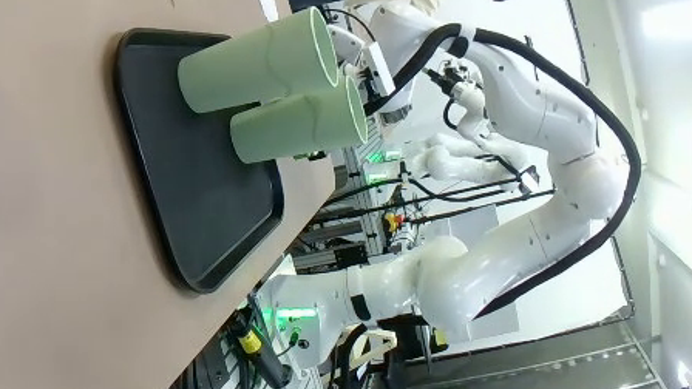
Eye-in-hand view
How much distance lies between the black tray seen at 217,206 and the cup seen at 286,59, point to point? Reply in plain English. -> The distance of the black tray seen at 217,206 from the cup seen at 286,59 is about 18.8 centimeters.
Would you mind estimating how wide the cup seen at 286,59 is? Reply in plain English. -> From the image, the width of the cup seen at 286,59 is estimated at 7.1 centimeters.
How far into the scene is the black tray seen at 217,206, counting from the camera? Reply in plain English. -> The depth of the black tray seen at 217,206 is 62.2 centimeters.
